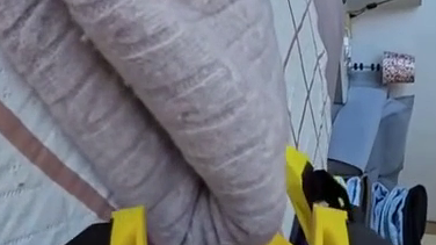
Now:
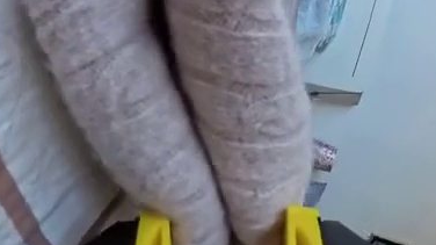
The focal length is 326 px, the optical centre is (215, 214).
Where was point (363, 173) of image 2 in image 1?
out of view
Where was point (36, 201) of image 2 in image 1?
[99, 183]
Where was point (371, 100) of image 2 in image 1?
out of view
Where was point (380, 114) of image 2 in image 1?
out of view
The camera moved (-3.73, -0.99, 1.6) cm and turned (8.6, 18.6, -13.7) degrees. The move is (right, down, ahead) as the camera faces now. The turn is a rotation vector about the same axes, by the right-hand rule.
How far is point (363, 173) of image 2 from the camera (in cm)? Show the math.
Match in image 1: out of view, so can't triangulate
Estimated depth ≈ 247.7 cm
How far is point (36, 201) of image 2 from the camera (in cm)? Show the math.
Match in image 1: (99, 183)
Lens distortion: too large to triangulate
Estimated depth ≈ 14.8 cm
